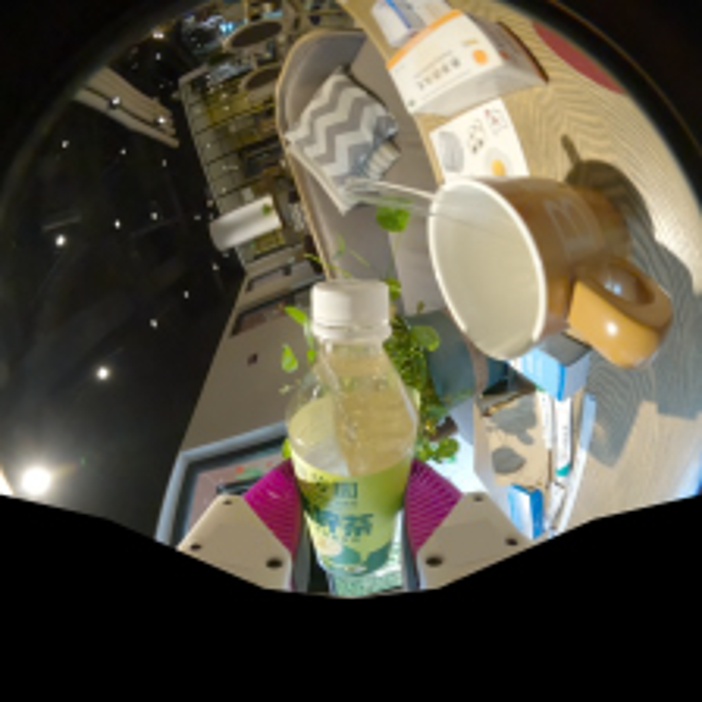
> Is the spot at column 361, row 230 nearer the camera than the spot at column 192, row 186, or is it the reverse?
The spot at column 361, row 230.
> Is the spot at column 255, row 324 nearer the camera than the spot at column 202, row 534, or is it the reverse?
The spot at column 202, row 534.
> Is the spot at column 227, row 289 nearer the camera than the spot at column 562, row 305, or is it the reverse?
The spot at column 562, row 305.
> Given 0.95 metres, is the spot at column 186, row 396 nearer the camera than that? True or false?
False.
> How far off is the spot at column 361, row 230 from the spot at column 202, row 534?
Around 1.26 metres.
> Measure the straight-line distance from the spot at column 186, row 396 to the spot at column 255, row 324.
Around 1.58 metres.
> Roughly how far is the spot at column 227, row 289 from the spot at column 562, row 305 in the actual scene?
Around 5.78 metres.
